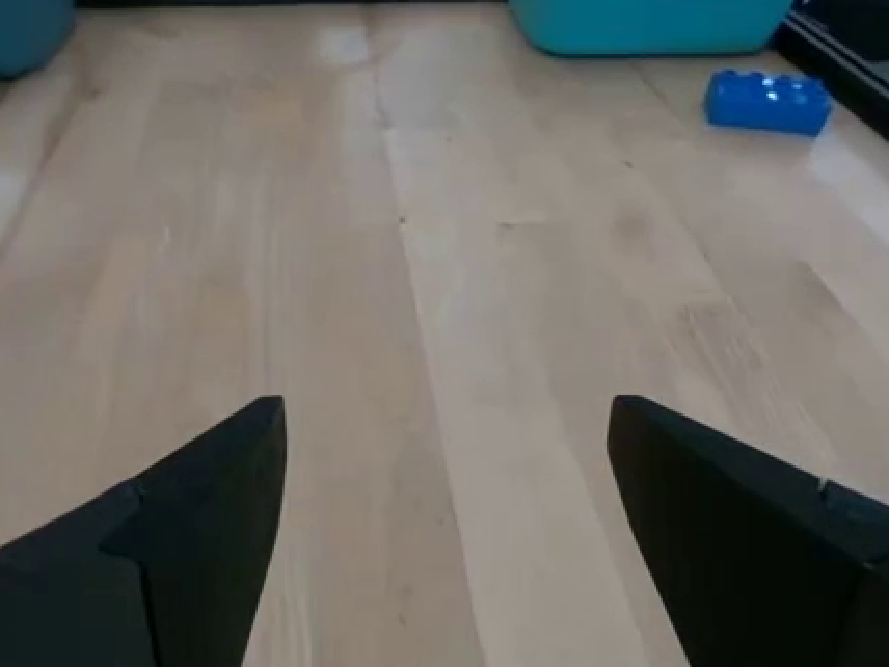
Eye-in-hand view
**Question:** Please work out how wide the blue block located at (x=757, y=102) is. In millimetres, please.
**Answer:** 34

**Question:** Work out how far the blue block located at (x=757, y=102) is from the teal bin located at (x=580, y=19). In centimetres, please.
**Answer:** 12.3

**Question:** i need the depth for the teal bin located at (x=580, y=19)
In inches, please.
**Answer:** 17.2

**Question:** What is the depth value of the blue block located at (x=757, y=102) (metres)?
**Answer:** 0.386

